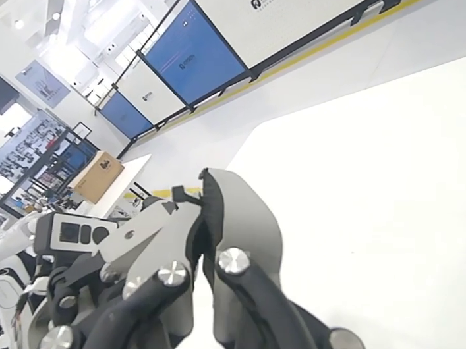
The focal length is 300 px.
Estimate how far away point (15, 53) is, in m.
3.497
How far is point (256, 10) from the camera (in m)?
2.565
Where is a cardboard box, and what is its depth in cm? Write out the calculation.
Pixel: (91, 183)
Edges: (82, 195), (112, 157)
Size in pixels = sqrt((112 - 82)^2 + (195 - 157)^2) = 48 px
Actual size: about 29.3 cm
Depth = focal length * actual size / size in pixels = 300 * 29.3 / 48 = 183.1 cm
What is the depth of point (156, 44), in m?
3.455
